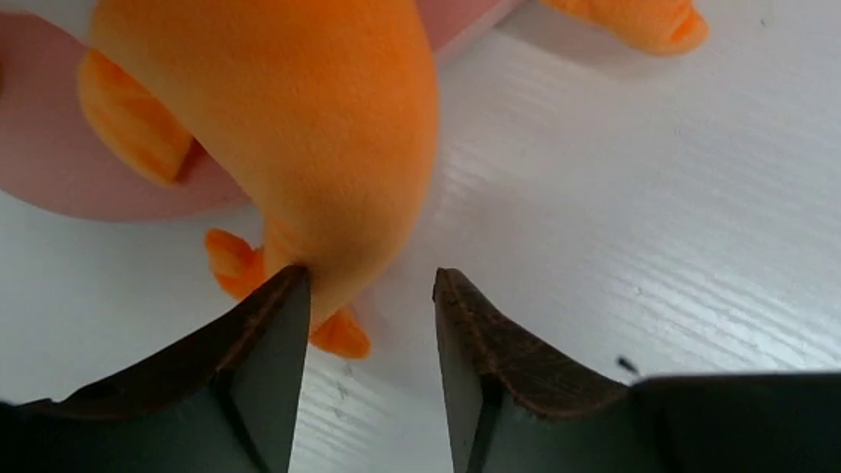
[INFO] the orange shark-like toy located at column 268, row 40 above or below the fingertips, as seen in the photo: Above.
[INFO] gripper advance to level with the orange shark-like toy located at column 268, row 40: 0.019 metres.
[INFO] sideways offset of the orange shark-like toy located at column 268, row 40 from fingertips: 0.019 metres to the left.
